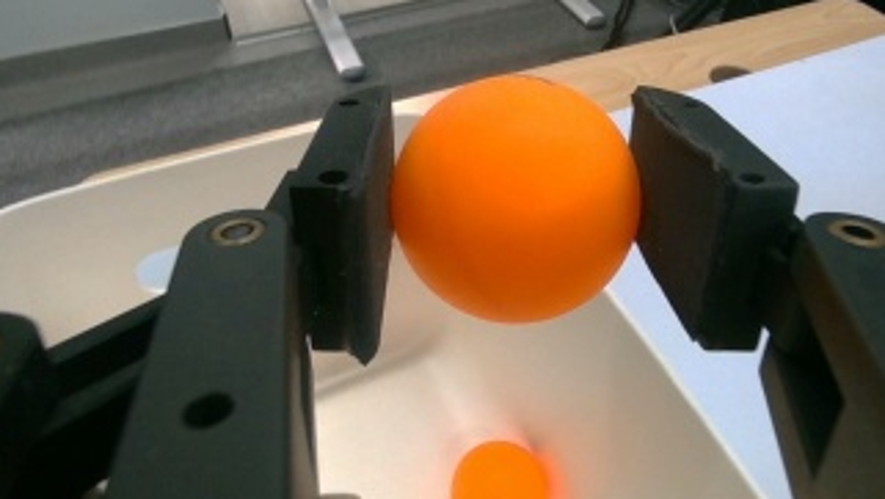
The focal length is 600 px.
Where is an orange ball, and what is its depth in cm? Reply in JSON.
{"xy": [500, 486], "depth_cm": 25.2}
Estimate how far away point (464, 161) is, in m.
0.100
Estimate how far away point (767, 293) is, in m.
0.084
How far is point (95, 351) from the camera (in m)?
0.071
